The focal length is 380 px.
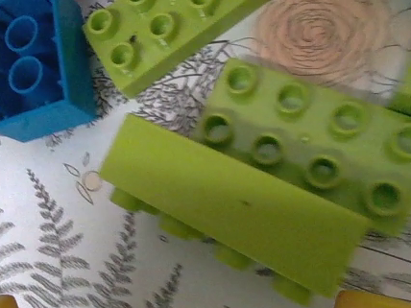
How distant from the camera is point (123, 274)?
121 mm

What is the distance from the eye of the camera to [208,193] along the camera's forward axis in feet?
0.301

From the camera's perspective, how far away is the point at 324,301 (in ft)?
0.353

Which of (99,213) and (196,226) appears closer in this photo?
(196,226)

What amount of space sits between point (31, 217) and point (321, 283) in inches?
4.06

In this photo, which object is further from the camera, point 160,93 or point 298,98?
point 160,93

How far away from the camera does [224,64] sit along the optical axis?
13.0 cm

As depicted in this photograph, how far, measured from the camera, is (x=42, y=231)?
131mm

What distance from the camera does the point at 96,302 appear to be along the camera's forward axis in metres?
0.121

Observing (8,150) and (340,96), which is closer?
(340,96)

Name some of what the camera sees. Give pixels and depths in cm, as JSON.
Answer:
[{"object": "lime brick", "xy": [266, 200], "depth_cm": 8.9}]

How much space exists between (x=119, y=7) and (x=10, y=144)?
6.8 cm

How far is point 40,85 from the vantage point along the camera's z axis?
0.393 feet

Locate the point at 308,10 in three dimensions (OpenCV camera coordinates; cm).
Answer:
(3.3, -4.7, 12.8)

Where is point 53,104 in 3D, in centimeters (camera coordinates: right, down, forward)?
(-4.8, -1.5, 11.4)

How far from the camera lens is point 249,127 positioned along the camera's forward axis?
11.2cm

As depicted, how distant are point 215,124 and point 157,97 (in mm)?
28

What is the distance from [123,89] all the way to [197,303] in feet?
0.241
